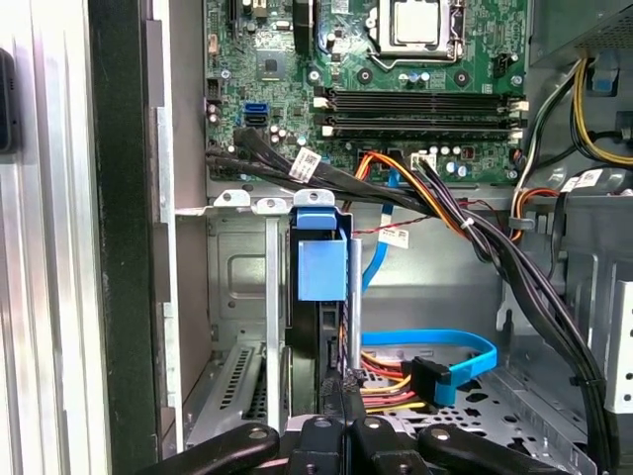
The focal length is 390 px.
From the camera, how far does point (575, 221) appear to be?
0.244m

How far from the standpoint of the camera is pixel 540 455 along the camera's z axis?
20.8cm

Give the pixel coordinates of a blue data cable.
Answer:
[478, 365]

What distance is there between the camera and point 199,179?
284 mm

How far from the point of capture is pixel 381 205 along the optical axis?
282 millimetres

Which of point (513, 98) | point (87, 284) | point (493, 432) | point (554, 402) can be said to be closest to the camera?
point (493, 432)

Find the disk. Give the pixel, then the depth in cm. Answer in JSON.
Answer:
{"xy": [321, 263], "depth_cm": 16.7}

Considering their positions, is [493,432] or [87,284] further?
[87,284]

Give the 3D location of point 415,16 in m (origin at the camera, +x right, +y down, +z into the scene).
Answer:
(0.075, -0.169, 0.289)

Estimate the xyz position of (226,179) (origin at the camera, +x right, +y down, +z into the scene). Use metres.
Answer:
(-0.067, -0.048, 0.299)

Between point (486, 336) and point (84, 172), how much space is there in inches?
14.30

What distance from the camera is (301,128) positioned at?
296mm

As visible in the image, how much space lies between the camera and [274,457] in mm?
103

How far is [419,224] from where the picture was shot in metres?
0.327

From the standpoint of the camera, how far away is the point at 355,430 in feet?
0.365

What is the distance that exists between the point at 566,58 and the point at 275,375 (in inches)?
12.10

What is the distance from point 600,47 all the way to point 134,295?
33.3 centimetres

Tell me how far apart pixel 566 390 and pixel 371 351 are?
13.9 cm

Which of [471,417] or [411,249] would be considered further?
[411,249]
